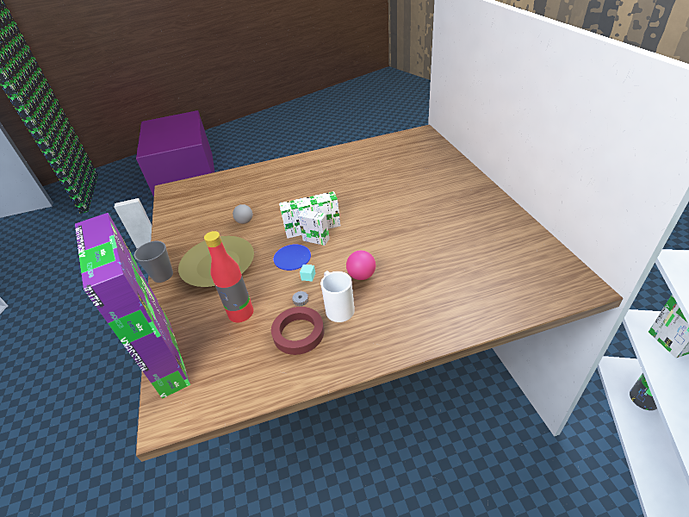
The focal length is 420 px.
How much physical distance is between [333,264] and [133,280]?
0.493 m

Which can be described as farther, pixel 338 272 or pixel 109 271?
pixel 338 272

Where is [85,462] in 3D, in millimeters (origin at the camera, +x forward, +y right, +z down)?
(1411, -864, 680)

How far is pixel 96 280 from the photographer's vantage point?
0.638 meters

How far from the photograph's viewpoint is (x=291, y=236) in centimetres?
117.8

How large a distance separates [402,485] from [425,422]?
217 mm

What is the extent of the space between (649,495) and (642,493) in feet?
0.062

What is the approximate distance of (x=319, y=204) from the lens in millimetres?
1134

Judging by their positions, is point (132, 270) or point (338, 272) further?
point (338, 272)

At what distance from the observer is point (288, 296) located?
3.321ft

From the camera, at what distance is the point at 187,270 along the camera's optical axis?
1094mm

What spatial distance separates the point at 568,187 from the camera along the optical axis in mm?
996

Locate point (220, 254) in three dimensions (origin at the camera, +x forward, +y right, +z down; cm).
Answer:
(85.1, -24.9, -0.8)

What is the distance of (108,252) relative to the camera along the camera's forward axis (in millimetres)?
685

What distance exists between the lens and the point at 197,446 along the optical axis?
4.651 feet

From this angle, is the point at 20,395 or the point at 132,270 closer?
the point at 132,270

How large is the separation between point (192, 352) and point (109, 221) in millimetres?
327
